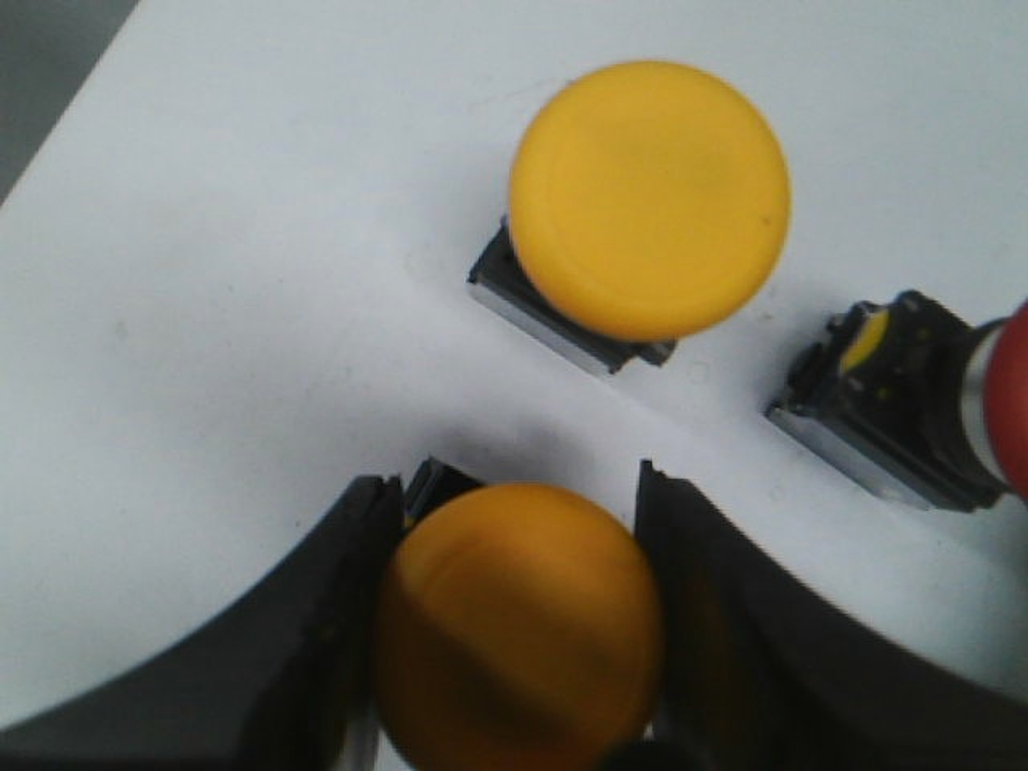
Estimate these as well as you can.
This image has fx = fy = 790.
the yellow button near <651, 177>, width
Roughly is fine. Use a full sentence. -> The physical width of the yellow button near <651, 177> comes out to 4 cm.
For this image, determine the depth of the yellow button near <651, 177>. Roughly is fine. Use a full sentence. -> Measured from the camera, the yellow button near <651, 177> is 11 cm away.
